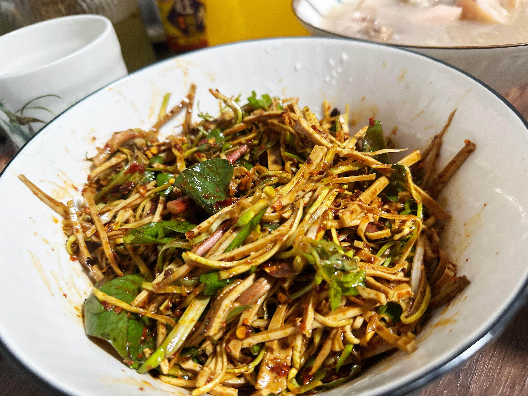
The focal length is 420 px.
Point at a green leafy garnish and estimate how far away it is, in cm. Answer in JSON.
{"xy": [120, 320], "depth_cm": 15.9}
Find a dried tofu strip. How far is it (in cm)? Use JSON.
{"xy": [101, 232], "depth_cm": 18.7}
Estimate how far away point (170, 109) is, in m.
0.237
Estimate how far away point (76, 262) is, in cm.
18.5
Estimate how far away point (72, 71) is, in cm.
22.6
